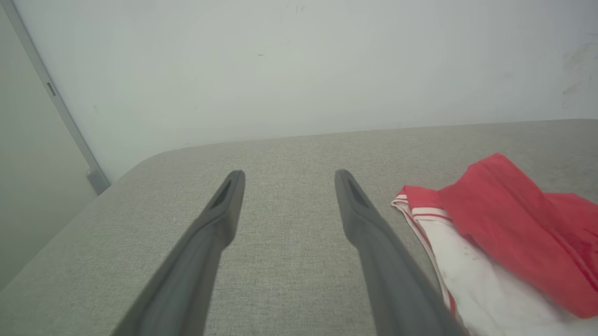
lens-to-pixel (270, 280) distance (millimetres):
213
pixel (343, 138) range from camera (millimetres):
466
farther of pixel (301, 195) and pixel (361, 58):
pixel (361, 58)
